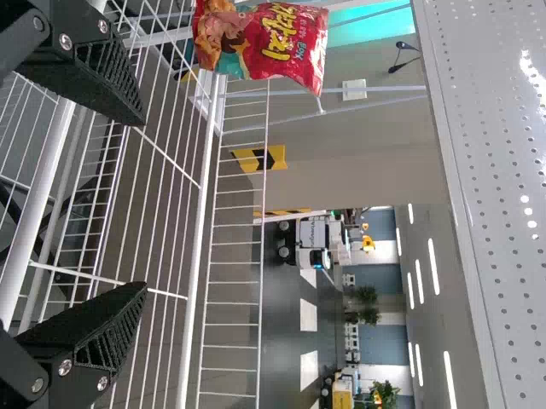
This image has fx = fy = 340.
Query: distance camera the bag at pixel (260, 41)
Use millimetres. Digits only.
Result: 494
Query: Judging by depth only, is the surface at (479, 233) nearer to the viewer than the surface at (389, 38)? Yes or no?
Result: yes
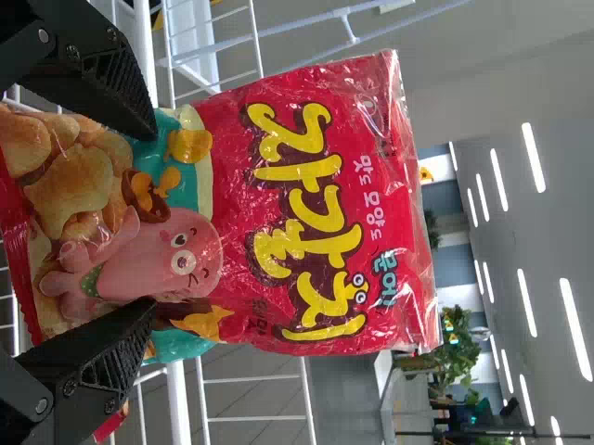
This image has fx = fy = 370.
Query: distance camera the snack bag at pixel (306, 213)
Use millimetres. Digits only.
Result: 167
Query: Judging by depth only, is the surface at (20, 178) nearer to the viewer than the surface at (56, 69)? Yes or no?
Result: no
